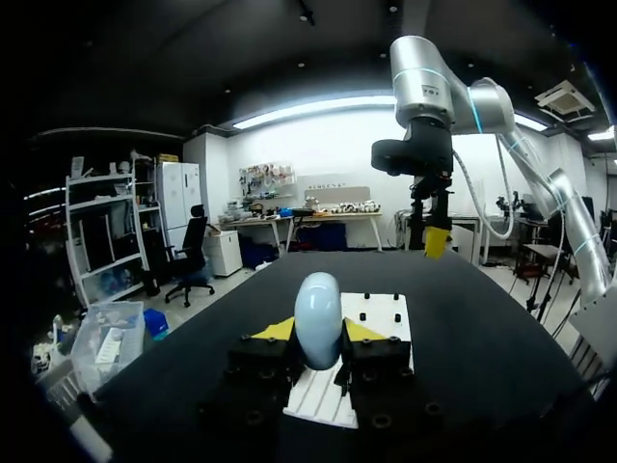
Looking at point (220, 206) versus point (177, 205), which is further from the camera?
point (220, 206)

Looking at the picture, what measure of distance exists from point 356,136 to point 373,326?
3225 millimetres

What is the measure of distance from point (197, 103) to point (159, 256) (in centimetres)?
281.9

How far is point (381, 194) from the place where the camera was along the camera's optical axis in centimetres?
296.7

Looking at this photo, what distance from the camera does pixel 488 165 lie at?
2320 mm

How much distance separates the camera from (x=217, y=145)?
3295mm

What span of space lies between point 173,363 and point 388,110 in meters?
3.648

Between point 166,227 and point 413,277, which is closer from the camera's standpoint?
point 413,277

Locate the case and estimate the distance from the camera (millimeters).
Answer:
(318, 324), 88 millimeters

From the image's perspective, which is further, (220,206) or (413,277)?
(220,206)

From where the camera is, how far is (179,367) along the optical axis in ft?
0.686

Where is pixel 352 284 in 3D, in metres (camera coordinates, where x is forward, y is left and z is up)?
(0.498, -0.075, -0.103)

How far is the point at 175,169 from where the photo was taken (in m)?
2.503

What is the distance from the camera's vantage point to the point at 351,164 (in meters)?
3.018

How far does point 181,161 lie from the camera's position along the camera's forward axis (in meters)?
3.179

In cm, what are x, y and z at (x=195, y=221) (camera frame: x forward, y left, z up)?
(214.9, 156.9, 26.6)

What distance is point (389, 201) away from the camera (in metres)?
2.943

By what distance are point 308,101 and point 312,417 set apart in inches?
128.89
